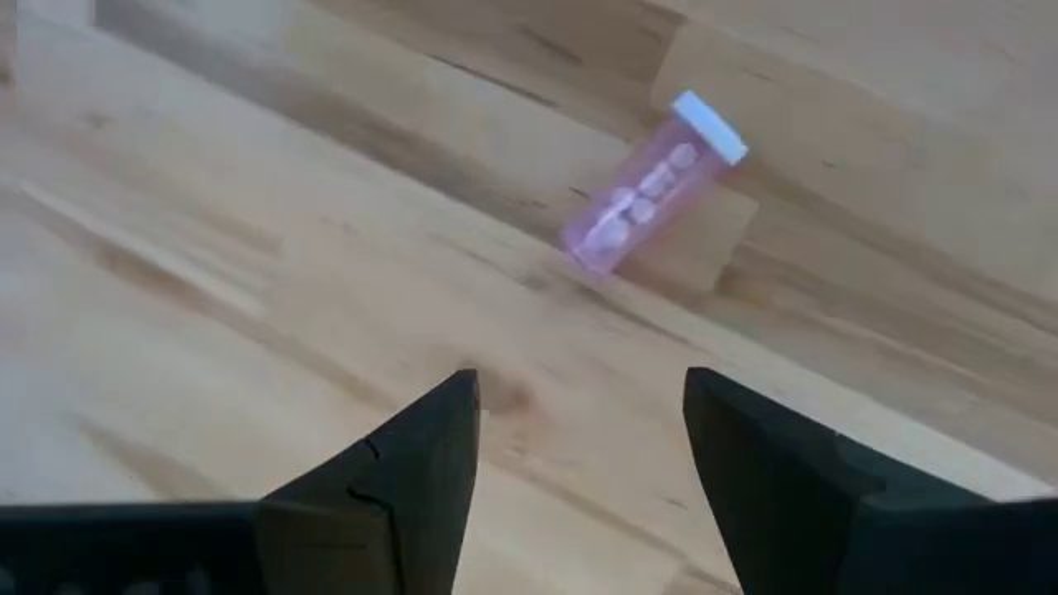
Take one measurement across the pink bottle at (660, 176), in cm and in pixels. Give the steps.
Real size ≈ 7.0 cm
Edge pixels: (576, 261), (719, 118)
Size in the image = √((719 - 576)² + (261 - 118)²) = 202 px
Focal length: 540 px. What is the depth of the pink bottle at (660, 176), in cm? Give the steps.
Depth = focal length · real size / size in the image = 540 · 7.0 / 202 = 18.7 cm
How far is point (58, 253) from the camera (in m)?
0.26
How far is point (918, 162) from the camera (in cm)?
16.9
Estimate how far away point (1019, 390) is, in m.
0.18
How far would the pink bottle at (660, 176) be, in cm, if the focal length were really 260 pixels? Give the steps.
Depth = focal length · real size / size in the image = 260 · 7.0 / 202 = 9.0 cm
